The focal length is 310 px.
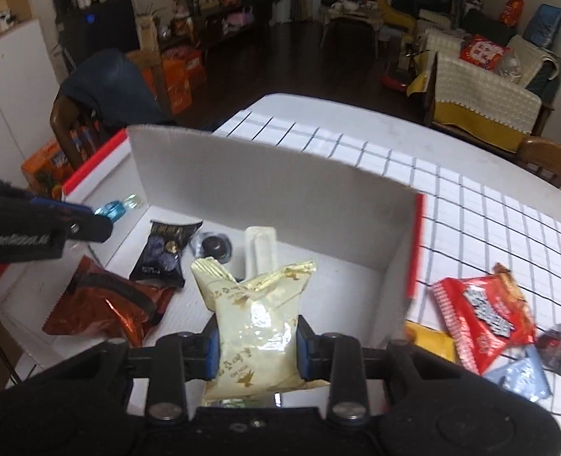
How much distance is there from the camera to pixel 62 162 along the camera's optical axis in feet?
4.45

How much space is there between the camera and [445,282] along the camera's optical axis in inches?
10.62

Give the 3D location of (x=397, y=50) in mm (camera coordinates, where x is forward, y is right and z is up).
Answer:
(3105, 1423, 2124)

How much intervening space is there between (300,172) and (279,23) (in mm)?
4546

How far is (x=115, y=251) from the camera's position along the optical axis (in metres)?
0.30

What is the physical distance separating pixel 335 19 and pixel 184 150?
10.546 feet

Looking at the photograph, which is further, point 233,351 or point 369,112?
point 369,112

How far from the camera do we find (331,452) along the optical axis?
44 mm

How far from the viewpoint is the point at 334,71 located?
2.48 metres

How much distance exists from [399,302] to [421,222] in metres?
0.06

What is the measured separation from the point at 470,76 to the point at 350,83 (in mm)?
1100

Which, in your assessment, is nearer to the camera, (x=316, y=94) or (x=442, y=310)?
(x=442, y=310)

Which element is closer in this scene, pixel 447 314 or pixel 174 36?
pixel 447 314

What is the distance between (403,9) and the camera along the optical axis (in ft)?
11.36

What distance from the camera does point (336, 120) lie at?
1.605 ft

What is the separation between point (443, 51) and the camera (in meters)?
1.90

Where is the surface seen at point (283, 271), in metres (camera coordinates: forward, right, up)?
(0.146, 0.001, -0.020)
